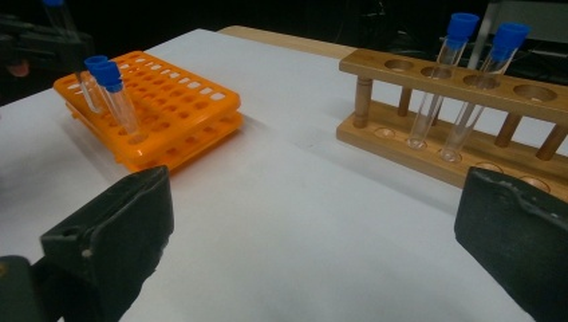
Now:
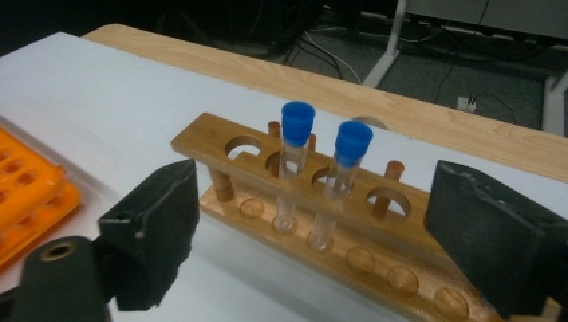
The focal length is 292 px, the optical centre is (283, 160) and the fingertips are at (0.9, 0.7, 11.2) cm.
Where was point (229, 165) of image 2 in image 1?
[392, 73]
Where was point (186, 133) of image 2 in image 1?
[351, 57]
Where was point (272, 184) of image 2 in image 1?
[429, 81]
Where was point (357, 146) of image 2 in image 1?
[515, 34]
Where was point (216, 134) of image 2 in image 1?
[374, 58]
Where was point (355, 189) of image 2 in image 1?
[502, 85]
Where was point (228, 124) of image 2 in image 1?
[380, 53]
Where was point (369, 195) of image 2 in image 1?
[515, 88]
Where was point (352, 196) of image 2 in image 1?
[501, 88]
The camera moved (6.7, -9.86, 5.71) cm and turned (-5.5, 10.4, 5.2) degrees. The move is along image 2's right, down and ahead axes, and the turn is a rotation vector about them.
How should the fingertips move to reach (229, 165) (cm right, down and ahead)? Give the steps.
In image 1: (392, 73)
Lens distortion: small
Corrected for the turn = (392, 73) rotated by (5.5, -10.4, -5.2) degrees = (328, 39)
Disparity in y = 39 − 165 = -126 px
Pixels from centre = 39 − 160 = -121 px
Depth = (focal length × move down − pixels from centre × move ahead) / disparity = (292 × (-9.86) − (-121) × 5.71) / (-126) = (-2879.12 − (-690.91)) / (-126) = -2188.21 / (-126) = 17.4 cm
Right of the camera = (x − centre x) × depth / focal length = (229 − 283) × 17.4 / 292 = -3.2 cm
Down from the camera = (y − centre y) × depth / focal length = (165 − 160) × 17.4 / 292 = 0.3 cm
Offset = (right, down, depth) − fingertips = (-3.2, 0.3, 17.4) − (0.9, 0.7, 11.2) = (-4.1, -0.4, 6.2) cm
Between the fingers? no
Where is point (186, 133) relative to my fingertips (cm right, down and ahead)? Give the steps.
In image 1: (351, 57)
Lens distortion: small
Corrected for the turn = (351, 57) rotated by (5.5, -10.4, -5.2) degrees = (287, 24)
Disparity in y = 24 − 133 = -109 px
Pixels from centre = 24 − 160 = -136 px
Depth = (focal length × move down − pixels from centre × move ahead) / disparity = (292 × (-9.86) − (-136) × 5.71) / (-109) = (-2879.12 − (-776.56)) / (-109) = -2102.56 / (-109) = 19.3 cm
Right of the camera = (x − centre x) × depth / focal length = (186 − 283) × 19.3 / 292 = -6.4 cm
Down from the camera = (y − centre y) × depth / focal length = (133 − 160) × 19.3 / 292 = -1.8 cm
Offset = (right, down, depth) − fingertips = (-6.4, -1.8, 19.3) − (0.9, 0.7, 11.2) = (-7.3, -2.5, 8.1) cm
Between the fingers? no
